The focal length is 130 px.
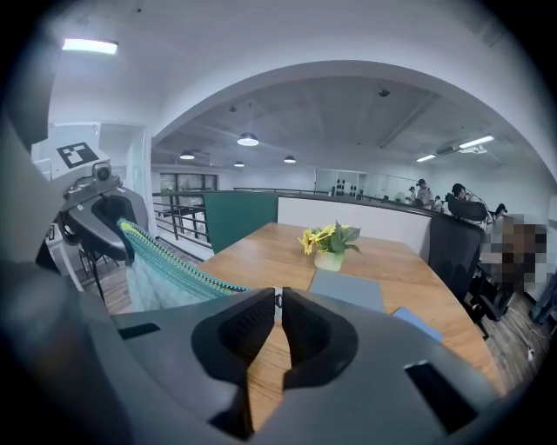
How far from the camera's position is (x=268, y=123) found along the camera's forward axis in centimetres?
330.1

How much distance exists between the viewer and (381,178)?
4555 mm

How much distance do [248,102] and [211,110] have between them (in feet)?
3.154

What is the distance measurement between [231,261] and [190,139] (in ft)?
16.287

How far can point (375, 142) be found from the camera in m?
3.744

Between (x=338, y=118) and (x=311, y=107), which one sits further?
(x=338, y=118)

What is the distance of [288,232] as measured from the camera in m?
0.824

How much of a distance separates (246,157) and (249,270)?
17.518 ft

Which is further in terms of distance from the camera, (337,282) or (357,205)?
(357,205)

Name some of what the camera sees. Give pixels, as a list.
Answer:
- pouch (165, 271)

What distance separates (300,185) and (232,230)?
482.0cm

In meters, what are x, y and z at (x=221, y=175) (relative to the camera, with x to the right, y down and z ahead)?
(-2.332, -1.909, 4.889)

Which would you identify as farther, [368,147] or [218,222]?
[368,147]

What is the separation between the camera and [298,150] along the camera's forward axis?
4.855 m

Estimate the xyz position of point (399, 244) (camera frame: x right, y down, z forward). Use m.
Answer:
(0.765, 0.142, 0.657)

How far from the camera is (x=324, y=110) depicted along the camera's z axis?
8.760 ft

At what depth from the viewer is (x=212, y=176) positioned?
474.0cm

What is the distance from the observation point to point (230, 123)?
309.7 centimetres
